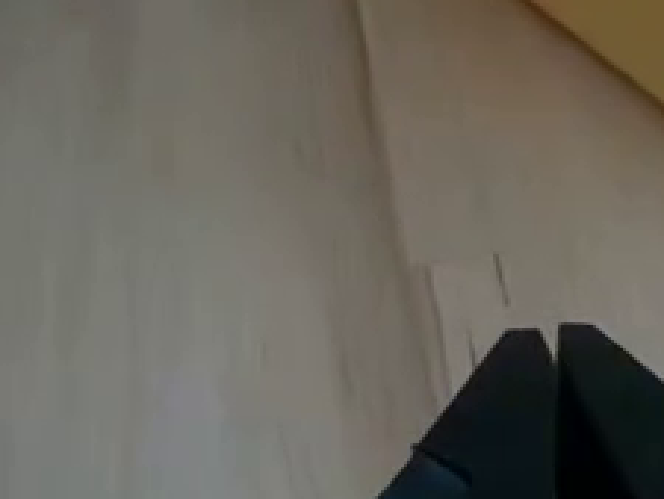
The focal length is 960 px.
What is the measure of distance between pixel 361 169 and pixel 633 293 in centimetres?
7.4

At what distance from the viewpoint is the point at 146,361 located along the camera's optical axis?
21.9 cm

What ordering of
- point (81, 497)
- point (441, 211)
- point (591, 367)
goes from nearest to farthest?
point (591, 367)
point (81, 497)
point (441, 211)

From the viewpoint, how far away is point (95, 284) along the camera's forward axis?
0.231m

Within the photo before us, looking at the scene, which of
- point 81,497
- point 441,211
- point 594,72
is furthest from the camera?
point 594,72

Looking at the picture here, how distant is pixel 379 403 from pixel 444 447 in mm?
135

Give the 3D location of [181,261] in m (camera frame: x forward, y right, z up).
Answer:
(0.233, -0.035, -0.003)

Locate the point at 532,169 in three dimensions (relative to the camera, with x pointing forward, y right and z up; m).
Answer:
(0.240, 0.051, 0.020)

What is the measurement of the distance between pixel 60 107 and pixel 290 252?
0.264ft

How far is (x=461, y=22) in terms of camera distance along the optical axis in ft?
0.893

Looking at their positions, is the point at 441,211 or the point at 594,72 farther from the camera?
the point at 594,72

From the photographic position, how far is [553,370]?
0.089 metres

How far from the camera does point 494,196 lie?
236 millimetres

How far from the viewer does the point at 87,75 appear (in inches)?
10.66

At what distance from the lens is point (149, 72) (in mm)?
269

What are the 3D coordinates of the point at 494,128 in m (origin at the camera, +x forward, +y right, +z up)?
(0.249, 0.043, 0.032)

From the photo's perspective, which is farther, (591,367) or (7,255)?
(7,255)

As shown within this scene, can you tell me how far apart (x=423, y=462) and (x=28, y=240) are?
186 mm

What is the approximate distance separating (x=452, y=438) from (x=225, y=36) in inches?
8.54

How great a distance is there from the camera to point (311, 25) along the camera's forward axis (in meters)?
0.276

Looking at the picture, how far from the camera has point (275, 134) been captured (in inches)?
9.97

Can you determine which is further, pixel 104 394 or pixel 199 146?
pixel 199 146
